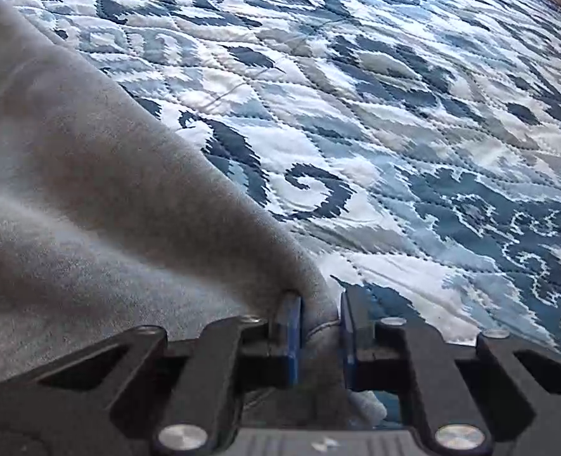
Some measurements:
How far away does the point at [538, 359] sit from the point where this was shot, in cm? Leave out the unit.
7.8

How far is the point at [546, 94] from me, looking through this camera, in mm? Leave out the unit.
378

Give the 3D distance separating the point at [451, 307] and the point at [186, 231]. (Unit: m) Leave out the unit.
0.134

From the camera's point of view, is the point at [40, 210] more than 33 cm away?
Nope.

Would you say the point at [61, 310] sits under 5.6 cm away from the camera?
Nope.

